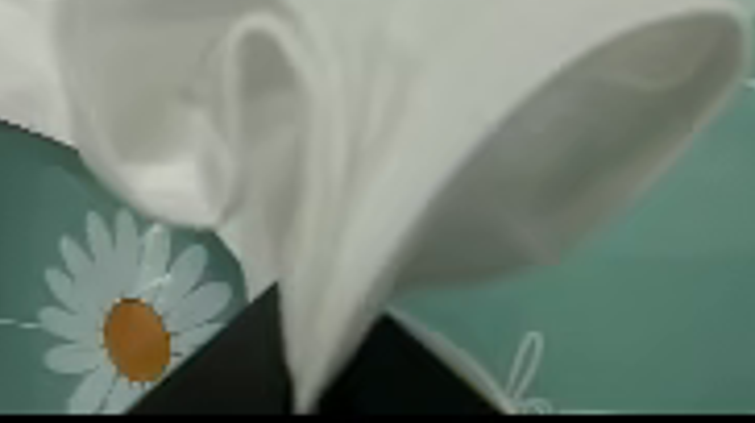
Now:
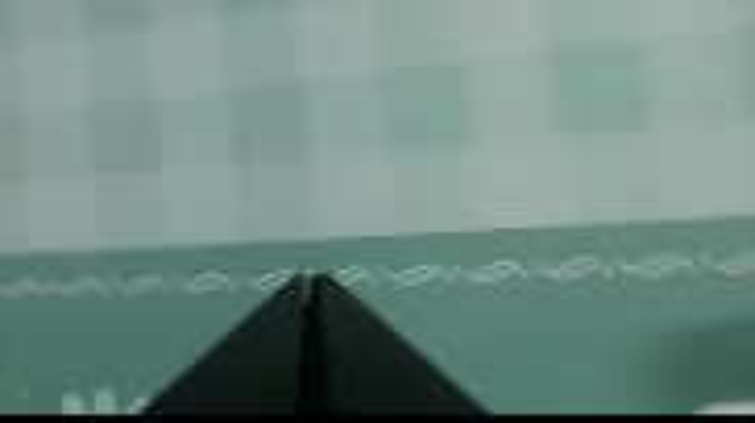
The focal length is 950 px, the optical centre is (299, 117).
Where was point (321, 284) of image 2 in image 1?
on the gripper
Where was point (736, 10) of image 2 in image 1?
out of view
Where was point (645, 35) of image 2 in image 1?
out of view
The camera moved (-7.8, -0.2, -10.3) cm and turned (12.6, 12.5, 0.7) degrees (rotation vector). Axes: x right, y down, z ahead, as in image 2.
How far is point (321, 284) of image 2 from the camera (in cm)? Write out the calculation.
Match in image 1: it moves with the camera, so can't triangulate
Estimated depth ≈ 18.9 cm
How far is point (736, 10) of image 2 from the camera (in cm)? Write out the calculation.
Match in image 1: out of view, so can't triangulate
Estimated depth ≈ 41.8 cm
